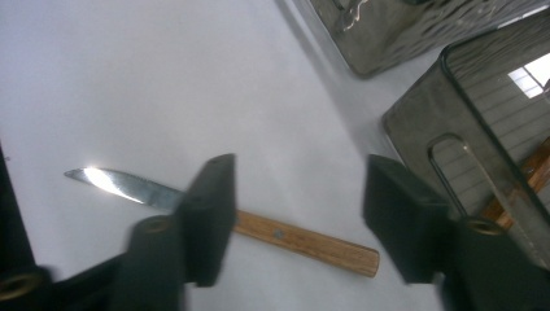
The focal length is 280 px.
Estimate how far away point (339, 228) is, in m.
0.18
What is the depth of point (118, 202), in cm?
18.2
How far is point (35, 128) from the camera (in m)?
0.19
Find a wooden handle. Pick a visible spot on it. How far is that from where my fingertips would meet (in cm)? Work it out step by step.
Where the fingertips would meet: pixel (296, 172), depth ≈ 11.2 cm
Wooden handle: pixel (346, 255), depth ≈ 16.5 cm
Ahead = object depth − fingertip depth = 16.5 − 11.2 = 5.3 cm
Right of the fingertips ≈ 3.4 cm
Down from the fingertips ≈ 5.2 cm
Total distance = √(ahead² + right² + down²) = √(5.3² + 3.4² + 5.2²) = 8.2 cm
